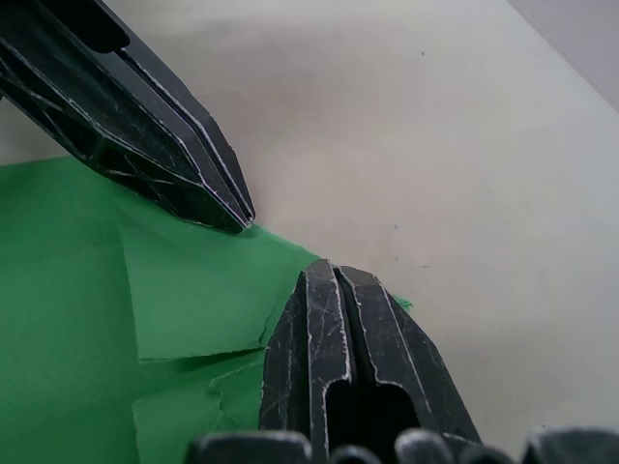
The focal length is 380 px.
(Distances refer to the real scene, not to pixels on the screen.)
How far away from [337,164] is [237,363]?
0.07 m

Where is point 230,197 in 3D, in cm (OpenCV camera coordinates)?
(-2.1, -0.8, 10.1)

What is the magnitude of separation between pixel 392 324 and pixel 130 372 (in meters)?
0.06

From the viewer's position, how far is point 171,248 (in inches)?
3.93

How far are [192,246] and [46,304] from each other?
0.04 metres

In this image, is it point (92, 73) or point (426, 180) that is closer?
point (92, 73)

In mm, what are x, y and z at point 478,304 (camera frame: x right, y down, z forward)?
(48, 21, 107)

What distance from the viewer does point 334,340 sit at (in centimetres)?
6.4

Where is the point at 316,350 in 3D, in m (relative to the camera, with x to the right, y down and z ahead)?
(0.001, 0.020, 0.062)

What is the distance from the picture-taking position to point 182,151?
9.4cm

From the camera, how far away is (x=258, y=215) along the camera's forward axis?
4.45 inches

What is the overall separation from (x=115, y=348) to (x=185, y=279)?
23mm

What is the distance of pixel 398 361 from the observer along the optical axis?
0.204 feet

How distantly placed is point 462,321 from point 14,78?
0.406ft

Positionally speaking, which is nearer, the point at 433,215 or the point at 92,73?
the point at 92,73

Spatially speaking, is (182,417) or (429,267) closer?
(182,417)

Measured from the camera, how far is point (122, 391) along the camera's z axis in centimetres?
8.4

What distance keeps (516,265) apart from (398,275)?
3.8 cm

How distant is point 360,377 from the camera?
6.1 cm

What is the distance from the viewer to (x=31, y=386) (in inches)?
3.32

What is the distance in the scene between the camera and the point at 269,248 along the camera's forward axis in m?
0.11
